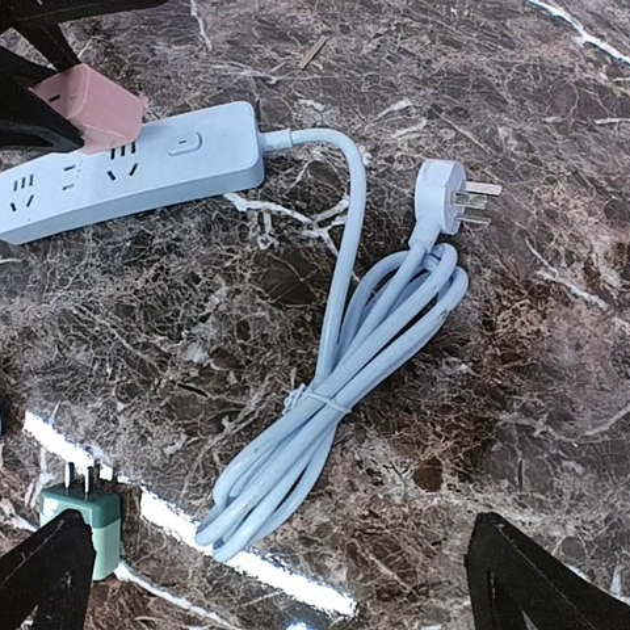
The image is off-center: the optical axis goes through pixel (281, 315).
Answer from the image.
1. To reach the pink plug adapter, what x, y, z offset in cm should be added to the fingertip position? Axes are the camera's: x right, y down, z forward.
(-8.0, -14.4, 8.7)
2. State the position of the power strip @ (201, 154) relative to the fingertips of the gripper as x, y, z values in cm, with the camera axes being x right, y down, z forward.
(-4.1, -13.4, 12.3)
